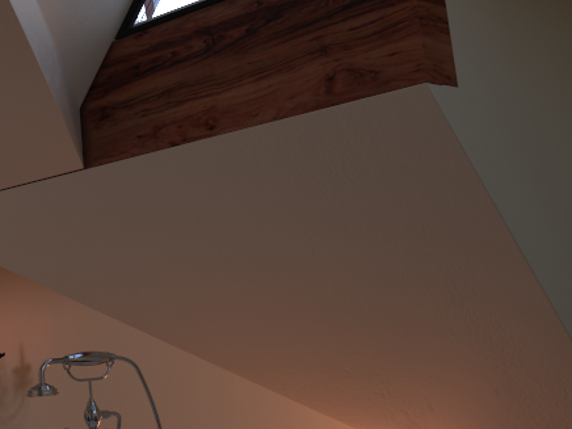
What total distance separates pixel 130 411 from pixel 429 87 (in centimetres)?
302

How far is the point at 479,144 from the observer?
2756 millimetres

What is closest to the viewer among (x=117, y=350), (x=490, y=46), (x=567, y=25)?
(x=490, y=46)

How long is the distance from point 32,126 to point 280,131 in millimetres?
782

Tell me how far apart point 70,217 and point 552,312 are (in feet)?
4.91

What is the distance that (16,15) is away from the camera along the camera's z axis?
2801mm

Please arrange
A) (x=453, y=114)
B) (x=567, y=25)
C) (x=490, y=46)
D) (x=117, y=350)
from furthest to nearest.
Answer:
1. (x=117, y=350)
2. (x=567, y=25)
3. (x=490, y=46)
4. (x=453, y=114)

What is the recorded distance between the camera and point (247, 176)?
3097 mm

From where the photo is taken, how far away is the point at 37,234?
373 cm

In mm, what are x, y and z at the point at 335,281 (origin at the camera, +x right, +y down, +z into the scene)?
(130, 179, 3185)

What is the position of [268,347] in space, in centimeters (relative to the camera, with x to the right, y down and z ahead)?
(-6, 39, 351)

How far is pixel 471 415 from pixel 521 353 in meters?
0.32

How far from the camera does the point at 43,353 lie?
5.65m

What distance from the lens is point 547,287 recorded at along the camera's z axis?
2.87m

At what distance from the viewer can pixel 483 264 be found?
2.89 m

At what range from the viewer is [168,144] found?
3181mm

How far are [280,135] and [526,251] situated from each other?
656 millimetres

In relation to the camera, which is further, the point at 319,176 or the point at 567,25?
the point at 567,25

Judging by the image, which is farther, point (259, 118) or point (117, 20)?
point (117, 20)

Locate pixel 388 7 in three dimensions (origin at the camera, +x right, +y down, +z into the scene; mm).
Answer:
(239, -483, 2722)

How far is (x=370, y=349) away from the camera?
10.8ft

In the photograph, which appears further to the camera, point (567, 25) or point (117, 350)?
point (117, 350)

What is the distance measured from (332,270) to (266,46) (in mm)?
637
